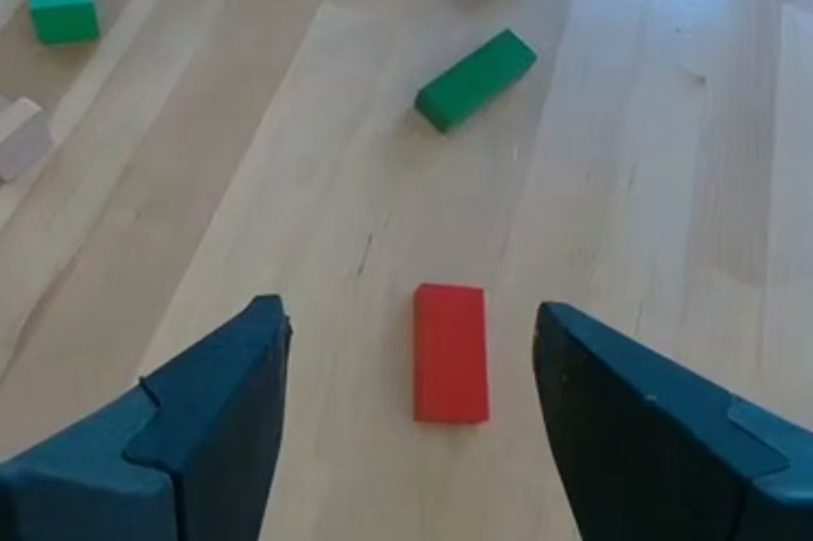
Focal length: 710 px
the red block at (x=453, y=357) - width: 32 mm.
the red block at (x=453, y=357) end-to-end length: 63 mm.
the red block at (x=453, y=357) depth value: 319 mm.
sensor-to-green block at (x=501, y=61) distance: 400 mm.
